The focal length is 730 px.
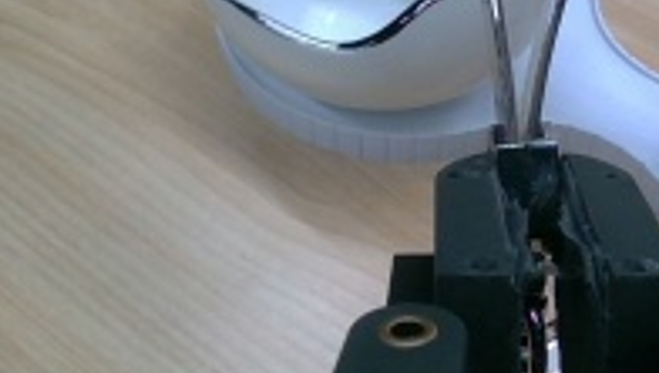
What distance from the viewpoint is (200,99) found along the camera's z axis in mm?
312

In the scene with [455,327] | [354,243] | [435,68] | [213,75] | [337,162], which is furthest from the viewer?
[213,75]

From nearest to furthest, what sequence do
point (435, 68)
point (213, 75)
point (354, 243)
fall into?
point (435, 68), point (354, 243), point (213, 75)

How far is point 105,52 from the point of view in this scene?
333mm

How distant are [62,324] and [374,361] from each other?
210 millimetres

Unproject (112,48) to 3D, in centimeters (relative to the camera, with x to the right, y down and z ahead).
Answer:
(-9.0, -5.9, 33.3)

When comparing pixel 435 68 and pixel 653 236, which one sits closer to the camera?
pixel 653 236

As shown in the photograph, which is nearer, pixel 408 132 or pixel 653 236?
pixel 653 236

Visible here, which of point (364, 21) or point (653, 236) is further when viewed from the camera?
point (364, 21)

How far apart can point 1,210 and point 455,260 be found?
243mm

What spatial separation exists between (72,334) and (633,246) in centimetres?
21.4

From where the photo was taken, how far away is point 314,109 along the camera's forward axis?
11.22 inches

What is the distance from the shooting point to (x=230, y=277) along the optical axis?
10.26 inches

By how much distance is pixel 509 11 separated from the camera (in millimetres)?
223

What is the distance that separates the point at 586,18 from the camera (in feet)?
0.998

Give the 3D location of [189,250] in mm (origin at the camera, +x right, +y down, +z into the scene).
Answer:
(-47, 22, 269)

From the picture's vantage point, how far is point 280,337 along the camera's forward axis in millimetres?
246

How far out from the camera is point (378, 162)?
284mm

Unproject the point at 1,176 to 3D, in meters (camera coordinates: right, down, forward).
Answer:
(-0.118, -0.004, 0.296)

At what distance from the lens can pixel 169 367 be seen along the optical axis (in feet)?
0.800

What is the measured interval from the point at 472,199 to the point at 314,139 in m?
0.199

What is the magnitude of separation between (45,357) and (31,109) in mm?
110
